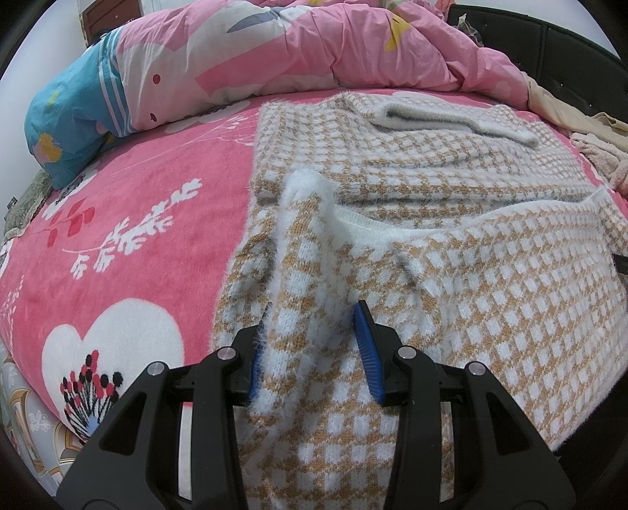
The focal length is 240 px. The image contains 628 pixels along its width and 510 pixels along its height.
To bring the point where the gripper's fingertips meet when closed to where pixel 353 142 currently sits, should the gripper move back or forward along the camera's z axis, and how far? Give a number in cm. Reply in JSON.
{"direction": "forward", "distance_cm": 4.5}

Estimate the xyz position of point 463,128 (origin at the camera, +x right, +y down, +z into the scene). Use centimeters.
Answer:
(14.7, -12.2, 18.5)

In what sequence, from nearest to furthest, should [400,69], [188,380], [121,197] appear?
1. [188,380]
2. [121,197]
3. [400,69]

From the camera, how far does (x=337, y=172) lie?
0.14 metres

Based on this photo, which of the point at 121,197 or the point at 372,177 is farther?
the point at 121,197

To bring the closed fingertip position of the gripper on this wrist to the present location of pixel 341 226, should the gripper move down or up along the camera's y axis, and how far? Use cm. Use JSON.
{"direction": "up", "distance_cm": 4.7}

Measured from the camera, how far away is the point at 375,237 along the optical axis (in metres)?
0.12

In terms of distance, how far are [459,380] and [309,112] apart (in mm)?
231

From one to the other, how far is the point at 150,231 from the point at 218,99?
13.74 inches

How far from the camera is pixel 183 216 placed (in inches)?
7.37

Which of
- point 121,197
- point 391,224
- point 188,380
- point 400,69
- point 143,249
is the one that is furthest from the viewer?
point 400,69

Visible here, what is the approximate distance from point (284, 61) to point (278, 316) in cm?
42.9

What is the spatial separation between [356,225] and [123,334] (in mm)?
172

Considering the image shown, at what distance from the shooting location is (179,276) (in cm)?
14.8

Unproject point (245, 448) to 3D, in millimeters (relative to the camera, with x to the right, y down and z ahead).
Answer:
(-25, 72, 63)

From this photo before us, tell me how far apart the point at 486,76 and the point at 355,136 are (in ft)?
1.53

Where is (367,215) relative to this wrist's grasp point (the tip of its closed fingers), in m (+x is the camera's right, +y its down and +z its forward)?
(0.032, -0.055, 0.011)

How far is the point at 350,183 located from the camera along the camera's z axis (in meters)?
0.14

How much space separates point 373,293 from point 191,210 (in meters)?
0.17

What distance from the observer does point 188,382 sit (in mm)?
63

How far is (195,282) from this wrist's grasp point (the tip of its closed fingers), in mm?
81

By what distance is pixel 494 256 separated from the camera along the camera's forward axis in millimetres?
109

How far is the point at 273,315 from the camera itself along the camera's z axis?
0.08 m

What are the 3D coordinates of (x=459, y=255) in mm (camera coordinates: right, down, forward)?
(74, 3, 109)

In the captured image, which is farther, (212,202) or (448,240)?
(212,202)

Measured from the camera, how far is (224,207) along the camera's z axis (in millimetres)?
187

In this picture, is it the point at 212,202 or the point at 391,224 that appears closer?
the point at 391,224
